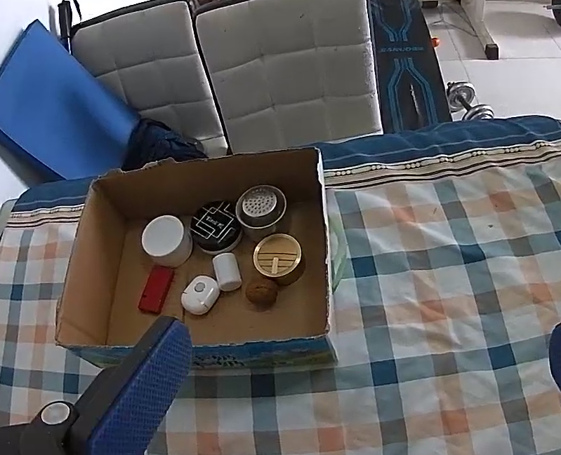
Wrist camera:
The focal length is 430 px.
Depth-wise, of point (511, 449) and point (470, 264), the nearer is point (511, 449).
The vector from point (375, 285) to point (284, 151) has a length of 8.1 inches.
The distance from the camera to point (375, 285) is 21.1 inches.
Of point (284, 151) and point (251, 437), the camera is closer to point (251, 437).
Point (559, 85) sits 63.2 inches from the camera.
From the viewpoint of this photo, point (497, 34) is 73.8 inches away.
